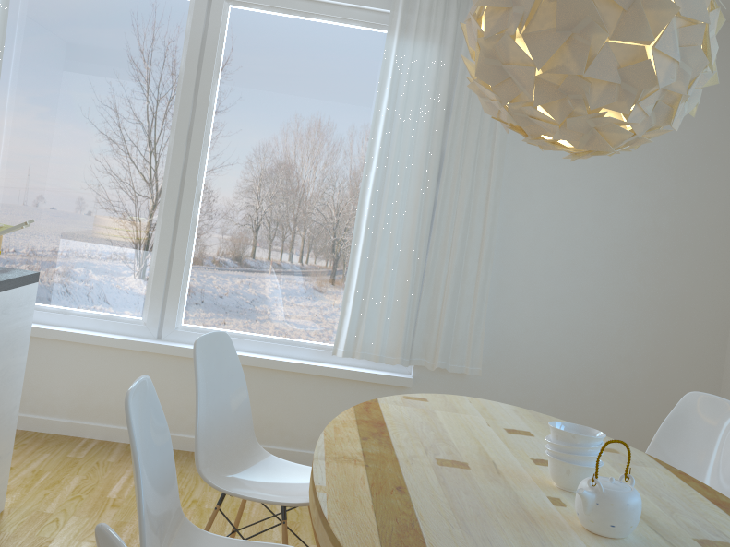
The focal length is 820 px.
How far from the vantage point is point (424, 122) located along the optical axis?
4.24 m

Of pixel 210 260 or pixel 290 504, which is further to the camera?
pixel 210 260

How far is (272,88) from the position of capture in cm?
435

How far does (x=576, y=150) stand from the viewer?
213 cm

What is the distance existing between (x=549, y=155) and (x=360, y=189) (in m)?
1.04

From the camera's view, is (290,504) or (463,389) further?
(463,389)

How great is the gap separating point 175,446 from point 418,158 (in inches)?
77.9

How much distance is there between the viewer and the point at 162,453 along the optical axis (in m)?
2.10

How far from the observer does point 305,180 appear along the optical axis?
4.40m

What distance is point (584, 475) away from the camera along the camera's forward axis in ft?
7.06

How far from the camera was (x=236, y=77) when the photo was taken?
4.33m

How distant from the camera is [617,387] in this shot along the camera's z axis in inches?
177

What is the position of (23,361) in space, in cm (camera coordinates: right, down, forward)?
(-134, 34, 324)

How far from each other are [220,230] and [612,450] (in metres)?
2.46

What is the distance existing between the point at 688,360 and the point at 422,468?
9.30 feet

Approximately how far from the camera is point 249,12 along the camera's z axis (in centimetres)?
431

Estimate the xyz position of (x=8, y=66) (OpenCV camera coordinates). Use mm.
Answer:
(-1881, -1090, 4253)

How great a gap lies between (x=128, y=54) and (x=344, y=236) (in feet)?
4.94

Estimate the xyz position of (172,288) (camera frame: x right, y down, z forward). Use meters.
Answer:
(-1.03, 0.08, 4.37)

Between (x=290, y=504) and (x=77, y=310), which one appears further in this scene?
(x=77, y=310)

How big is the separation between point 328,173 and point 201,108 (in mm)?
758
